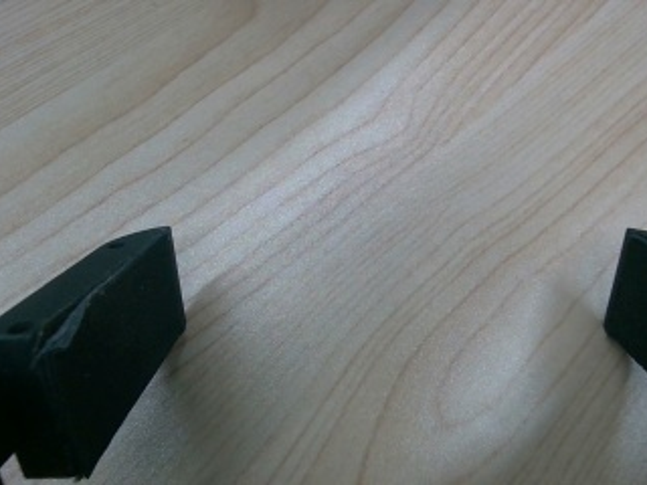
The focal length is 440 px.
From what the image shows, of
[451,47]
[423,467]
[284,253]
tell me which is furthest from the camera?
[451,47]

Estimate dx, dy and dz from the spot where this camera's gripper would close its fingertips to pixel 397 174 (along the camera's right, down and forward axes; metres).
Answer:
(0.002, -0.021, 0.011)

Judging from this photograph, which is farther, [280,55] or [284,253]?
[280,55]

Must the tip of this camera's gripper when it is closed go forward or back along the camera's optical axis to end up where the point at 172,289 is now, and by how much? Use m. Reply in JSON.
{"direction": "back", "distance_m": 0.022}

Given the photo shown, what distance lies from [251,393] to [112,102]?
9.9cm

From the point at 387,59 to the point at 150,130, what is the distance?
0.250 feet

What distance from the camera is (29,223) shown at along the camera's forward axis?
4.79 inches

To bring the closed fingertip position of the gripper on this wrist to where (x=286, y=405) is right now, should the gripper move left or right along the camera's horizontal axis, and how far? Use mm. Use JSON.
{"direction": "left", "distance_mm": 27}

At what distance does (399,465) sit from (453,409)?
0.055ft

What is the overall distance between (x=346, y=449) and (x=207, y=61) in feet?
0.400

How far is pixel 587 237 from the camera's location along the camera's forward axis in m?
0.110

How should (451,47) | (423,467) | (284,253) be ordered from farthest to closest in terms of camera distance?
(451,47), (284,253), (423,467)

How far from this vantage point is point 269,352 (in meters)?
0.103

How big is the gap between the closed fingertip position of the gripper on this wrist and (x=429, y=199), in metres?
0.019

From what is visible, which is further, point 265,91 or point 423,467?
point 265,91

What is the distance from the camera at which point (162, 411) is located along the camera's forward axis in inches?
3.90

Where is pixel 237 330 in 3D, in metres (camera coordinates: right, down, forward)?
(-0.020, 0.021, 0.106)

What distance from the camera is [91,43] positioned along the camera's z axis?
0.151 metres

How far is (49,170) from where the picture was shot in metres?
0.129

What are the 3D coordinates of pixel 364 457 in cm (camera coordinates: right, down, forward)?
(0.9, 4.6, 9.2)

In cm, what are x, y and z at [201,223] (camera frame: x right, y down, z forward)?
(-3.2, -0.5, 11.9)

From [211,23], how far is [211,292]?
9.7 cm

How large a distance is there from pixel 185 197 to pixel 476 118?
8.7 centimetres

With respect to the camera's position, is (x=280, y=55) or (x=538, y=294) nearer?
(x=538, y=294)

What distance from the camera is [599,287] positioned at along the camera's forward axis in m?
0.104

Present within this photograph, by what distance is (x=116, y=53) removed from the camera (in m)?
0.148

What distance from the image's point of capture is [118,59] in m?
0.147
